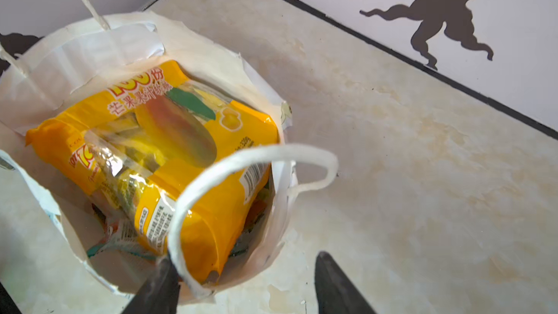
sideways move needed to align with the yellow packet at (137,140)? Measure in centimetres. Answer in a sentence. The left/right gap between the gripper fingers and the yellow packet at (137,140) measures 7.2 centimetres left.
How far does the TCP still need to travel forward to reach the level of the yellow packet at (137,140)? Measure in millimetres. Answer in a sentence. The fingertips would draw even with the yellow packet at (137,140) after a forward move of 93 millimetres.
